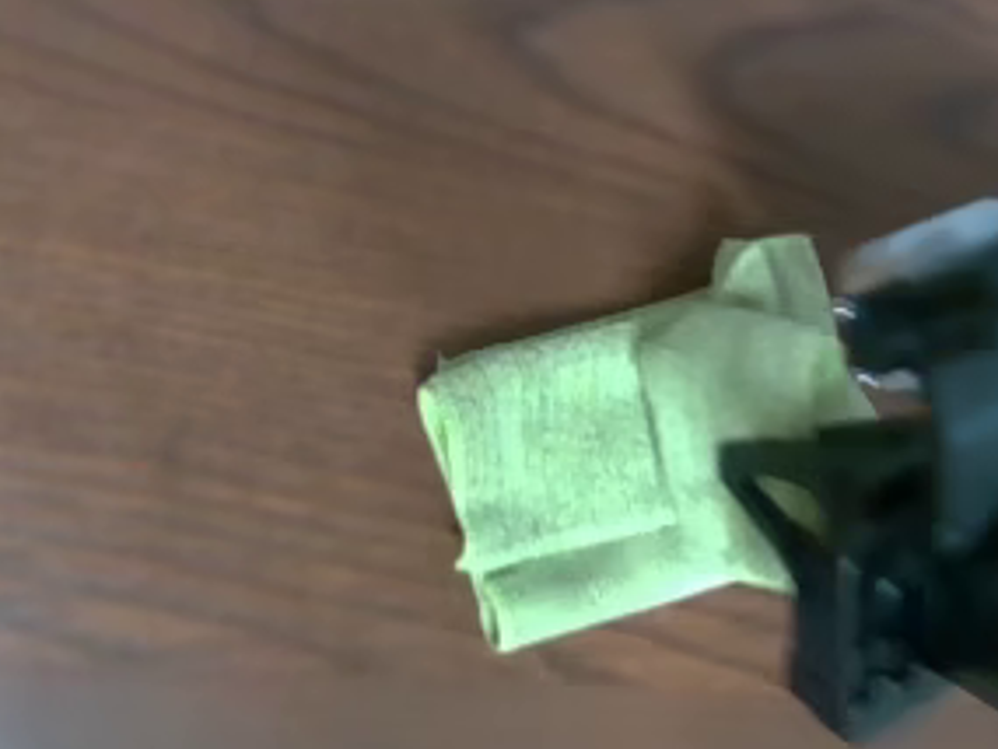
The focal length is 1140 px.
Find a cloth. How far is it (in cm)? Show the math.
Position in the image: (586, 418)
Opposite edges: (605, 320), (700, 590)
Size in the image = sqrt((700 - 605)^2 + (590 - 320)^2) = 286 px
Actual size ≈ 10.9 cm
Depth = focal length * actual size / size in the image = 1140 * 10.9 / 286 = 43.4 cm
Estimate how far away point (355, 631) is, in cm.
41.2
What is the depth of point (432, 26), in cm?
43.6
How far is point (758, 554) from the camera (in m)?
0.431
